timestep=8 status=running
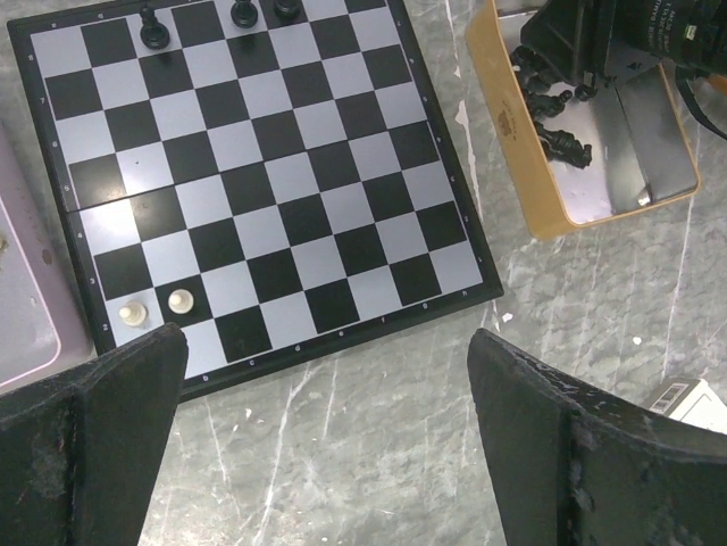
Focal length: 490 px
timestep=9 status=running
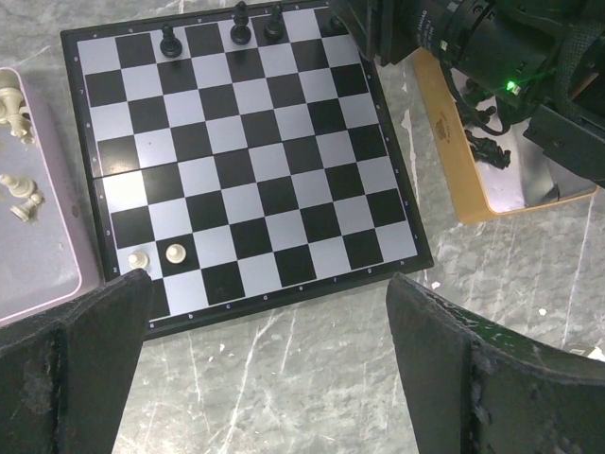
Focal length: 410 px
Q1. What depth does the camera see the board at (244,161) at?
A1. I'd estimate 36.3 centimeters.

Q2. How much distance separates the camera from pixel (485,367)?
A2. Pixel (485,367) sits about 7.8 centimeters away.

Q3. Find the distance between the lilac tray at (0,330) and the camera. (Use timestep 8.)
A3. Roughly 31.4 centimeters.

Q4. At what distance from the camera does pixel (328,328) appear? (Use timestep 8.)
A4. 33.9 centimeters.

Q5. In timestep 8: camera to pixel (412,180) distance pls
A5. Pixel (412,180) sits about 36.5 centimeters away.

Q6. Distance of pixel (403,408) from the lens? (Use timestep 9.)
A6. Somewhere near 36.7 centimeters.

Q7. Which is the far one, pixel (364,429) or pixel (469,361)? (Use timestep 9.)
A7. It's pixel (364,429).

